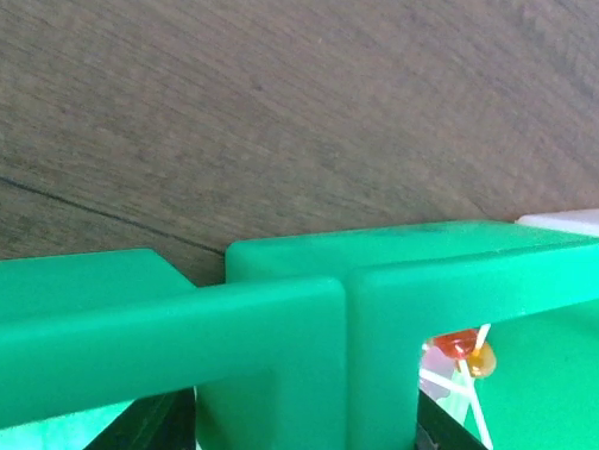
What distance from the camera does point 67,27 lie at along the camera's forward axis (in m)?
0.107

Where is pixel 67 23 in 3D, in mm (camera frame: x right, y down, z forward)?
(-55, -47, 107)

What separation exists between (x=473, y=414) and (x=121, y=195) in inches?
5.96

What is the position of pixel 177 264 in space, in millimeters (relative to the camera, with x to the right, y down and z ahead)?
(-34, 11, 128)

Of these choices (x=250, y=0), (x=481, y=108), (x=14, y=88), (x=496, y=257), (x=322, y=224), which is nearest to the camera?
(x=496, y=257)

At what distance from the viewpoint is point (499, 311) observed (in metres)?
0.074

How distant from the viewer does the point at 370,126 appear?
0.499ft

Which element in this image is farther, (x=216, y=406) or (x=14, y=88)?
(x=14, y=88)

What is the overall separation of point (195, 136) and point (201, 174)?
10 millimetres

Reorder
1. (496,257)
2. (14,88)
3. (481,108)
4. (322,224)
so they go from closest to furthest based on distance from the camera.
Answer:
(496,257) → (14,88) → (322,224) → (481,108)

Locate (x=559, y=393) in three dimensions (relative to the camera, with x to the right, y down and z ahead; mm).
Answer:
(89, 57, 161)

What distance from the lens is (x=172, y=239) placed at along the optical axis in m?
0.126

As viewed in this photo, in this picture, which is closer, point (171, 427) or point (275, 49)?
point (171, 427)

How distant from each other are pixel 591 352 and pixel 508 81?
0.329ft

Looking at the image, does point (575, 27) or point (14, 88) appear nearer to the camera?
point (14, 88)

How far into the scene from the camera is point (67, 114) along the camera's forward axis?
0.109m

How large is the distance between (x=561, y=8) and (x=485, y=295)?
16.9 cm

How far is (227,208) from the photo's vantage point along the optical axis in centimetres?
13.2

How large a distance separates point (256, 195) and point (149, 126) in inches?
1.40

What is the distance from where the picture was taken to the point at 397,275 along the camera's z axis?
6.4cm

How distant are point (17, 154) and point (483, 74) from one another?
154 millimetres

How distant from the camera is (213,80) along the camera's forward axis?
12.5cm

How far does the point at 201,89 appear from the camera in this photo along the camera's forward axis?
0.407ft
